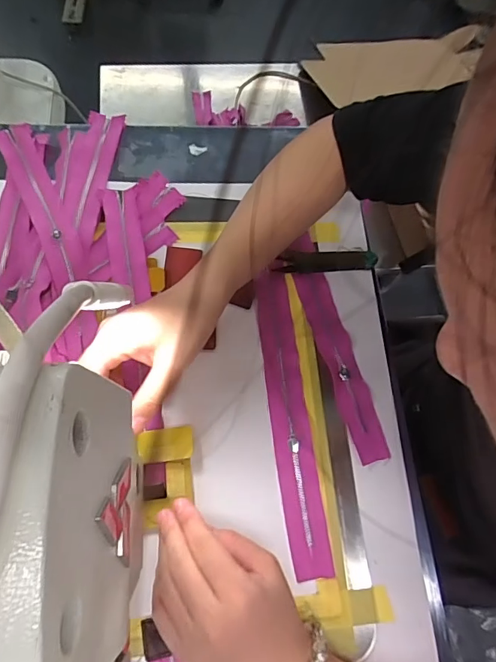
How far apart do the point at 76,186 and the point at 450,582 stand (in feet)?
1.87

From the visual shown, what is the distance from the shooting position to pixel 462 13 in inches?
63.55

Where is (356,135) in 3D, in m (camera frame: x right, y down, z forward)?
(0.093, -0.167, 0.381)

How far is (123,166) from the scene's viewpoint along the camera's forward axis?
0.47m

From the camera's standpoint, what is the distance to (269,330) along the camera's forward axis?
0.41 m

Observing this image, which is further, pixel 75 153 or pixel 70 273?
pixel 75 153

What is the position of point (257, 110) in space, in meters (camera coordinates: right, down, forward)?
(0.018, -0.421, 0.852)

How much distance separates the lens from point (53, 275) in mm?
371

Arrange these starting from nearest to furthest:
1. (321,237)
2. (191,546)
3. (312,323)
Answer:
(191,546) → (312,323) → (321,237)

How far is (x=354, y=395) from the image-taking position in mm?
398

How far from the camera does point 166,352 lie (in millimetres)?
306

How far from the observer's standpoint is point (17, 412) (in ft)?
0.37

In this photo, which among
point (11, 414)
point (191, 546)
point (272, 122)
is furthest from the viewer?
point (272, 122)

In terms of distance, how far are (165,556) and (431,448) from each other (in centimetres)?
35.6

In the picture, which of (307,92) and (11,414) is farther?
(307,92)

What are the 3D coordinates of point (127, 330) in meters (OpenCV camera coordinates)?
(-0.081, -0.001, 0.300)

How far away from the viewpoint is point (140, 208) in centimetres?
43.8

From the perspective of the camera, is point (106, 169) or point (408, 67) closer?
point (106, 169)

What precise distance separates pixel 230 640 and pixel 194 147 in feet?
1.45

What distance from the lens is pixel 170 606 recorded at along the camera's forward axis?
270 millimetres

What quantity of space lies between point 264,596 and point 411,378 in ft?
1.19

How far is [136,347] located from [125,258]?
0.482 ft

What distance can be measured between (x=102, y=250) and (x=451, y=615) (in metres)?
0.54
